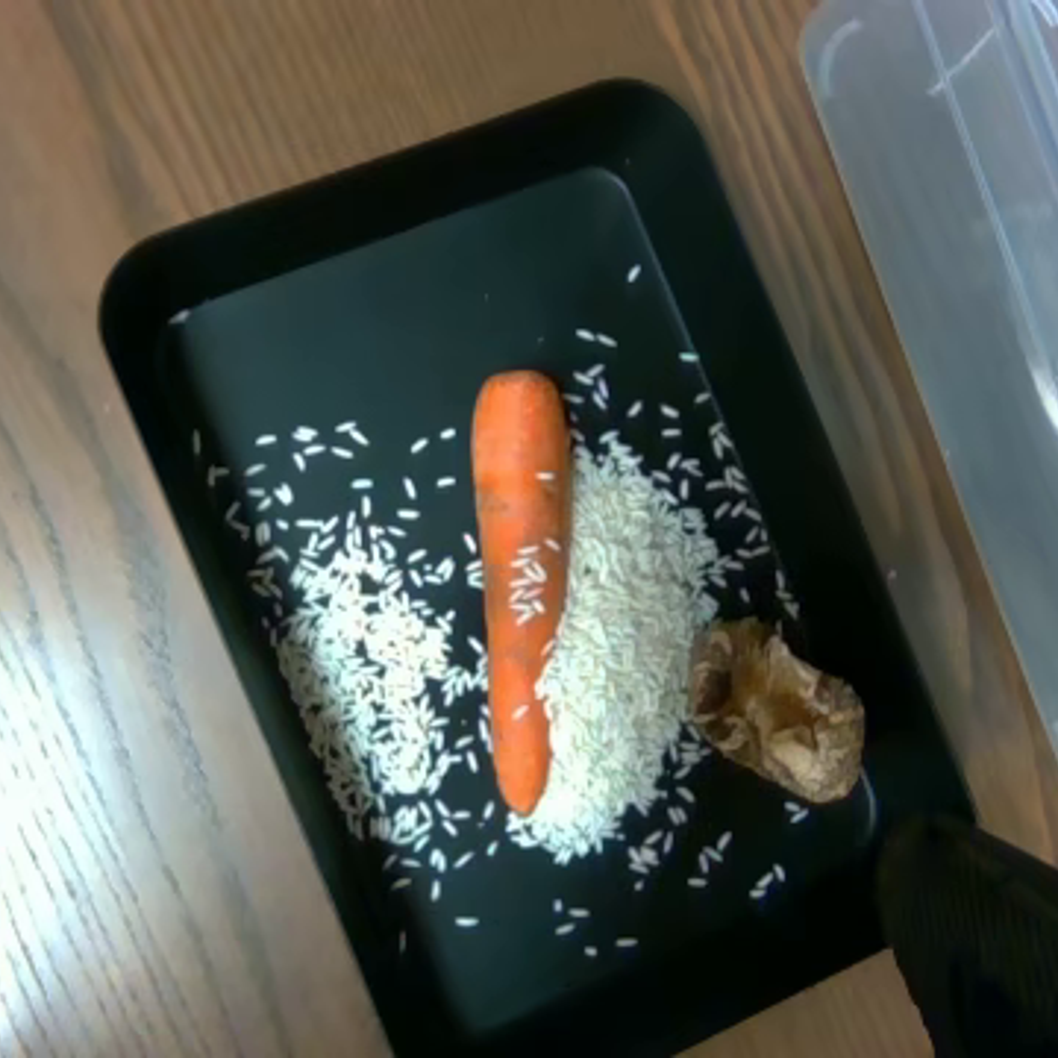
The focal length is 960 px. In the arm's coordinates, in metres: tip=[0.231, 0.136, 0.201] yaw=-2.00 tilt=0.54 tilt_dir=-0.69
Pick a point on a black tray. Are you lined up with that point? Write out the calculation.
Black tray: pixel (321, 310)
Going straight down, the gripper lands at: (332, 677)
Offset right in the picture ≈ -0.004 m
Offset up in the picture ≈ 0.118 m
Picture right, in the arm's axes = (cos(yaw), sin(yaw)) = (cos(-2.00), sin(-2.00)) = (-0.416, -0.909)
Picture up, in the arm's axes = (-sin(yaw), cos(yaw)) = (0.909, -0.416)
Move = offset right × picture right + offset up × picture up = -0.004 × (-0.416, -0.909) + 0.118 × (0.909, -0.416) = (0.109, -0.045) m
Target = tip + move = (0.231, 0.136) + (0.109, -0.045) = (0.340, 0.091) m
Length of the move = √(0.109² + (-0.045)²) = 0.118 m
Lined up (within 0.02 m)? 0.118 ≥ 0.02, so no
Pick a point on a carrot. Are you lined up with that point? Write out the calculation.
Carrot: pixel (524, 451)
Going straight down, the gripper lands at: (332, 677)
Offset right in the picture ≈ 0.056 m
Offset up in the picture ≈ 0.070 m
Picture right, in the arm's axes = (cos(yaw), sin(yaw)) = (cos(-2.00), sin(-2.00)) = (-0.416, -0.909)
Picture up, in the arm's axes = (-sin(yaw), cos(yaw)) = (0.909, -0.416)
Move = offset right × picture right + offset up × picture up = 0.056 × (-0.416, -0.909) + 0.070 × (0.909, -0.416) = (0.040, -0.080) m
Target = tip + move = (0.231, 0.136) + (0.040, -0.080) = (0.271, 0.056) m
Length of the move = √(0.040² + (-0.080)²) = 0.089 m
Lined up (within 0.02 m)? 0.089 ≥ 0.02, so no
